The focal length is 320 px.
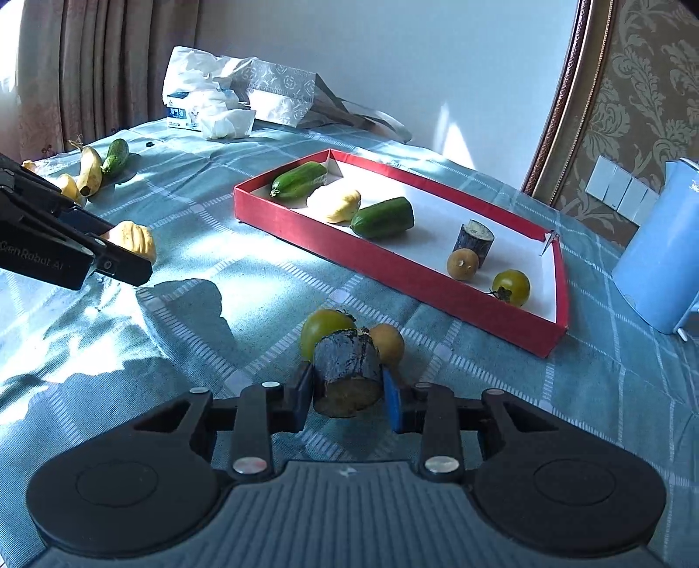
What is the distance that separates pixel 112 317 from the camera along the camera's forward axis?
0.190 m

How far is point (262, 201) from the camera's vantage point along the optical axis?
274 mm

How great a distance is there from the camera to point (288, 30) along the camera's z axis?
756 millimetres

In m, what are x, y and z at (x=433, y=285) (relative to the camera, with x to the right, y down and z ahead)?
(0.066, -0.004, 0.242)

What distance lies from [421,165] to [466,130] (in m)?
0.284

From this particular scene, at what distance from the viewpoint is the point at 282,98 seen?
1.836 ft

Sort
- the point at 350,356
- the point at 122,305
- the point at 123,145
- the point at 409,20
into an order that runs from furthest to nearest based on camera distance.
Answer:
the point at 409,20 > the point at 123,145 > the point at 122,305 > the point at 350,356

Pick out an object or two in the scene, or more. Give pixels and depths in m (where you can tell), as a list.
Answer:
- small orange fruit (388, 343): 0.190 m
- green tomato (325, 329)

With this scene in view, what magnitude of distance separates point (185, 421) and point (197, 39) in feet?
4.718

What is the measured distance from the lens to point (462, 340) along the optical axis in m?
0.236

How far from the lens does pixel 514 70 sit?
53.3cm

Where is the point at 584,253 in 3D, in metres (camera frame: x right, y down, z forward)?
(0.368, -0.057, 0.406)

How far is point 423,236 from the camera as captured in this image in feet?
1.095

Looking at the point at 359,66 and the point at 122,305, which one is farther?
the point at 359,66

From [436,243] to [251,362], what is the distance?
224 mm

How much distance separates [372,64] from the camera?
70.9 centimetres

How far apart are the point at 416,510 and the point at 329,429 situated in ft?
0.427

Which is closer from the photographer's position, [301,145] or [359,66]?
[301,145]
